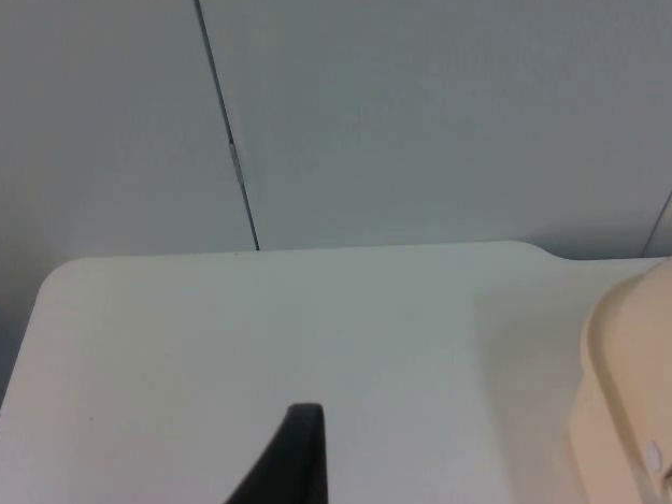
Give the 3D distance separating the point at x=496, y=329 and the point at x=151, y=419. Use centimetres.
That's roughly 31.6 centimetres.
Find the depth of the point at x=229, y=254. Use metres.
That's 0.679 metres.
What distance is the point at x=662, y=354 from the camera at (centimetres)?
About 37.6 centimetres.
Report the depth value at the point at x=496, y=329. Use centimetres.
That's 60.7 centimetres.
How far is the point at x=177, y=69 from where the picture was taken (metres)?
That's 0.499 metres.
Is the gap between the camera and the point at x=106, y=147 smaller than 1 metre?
yes
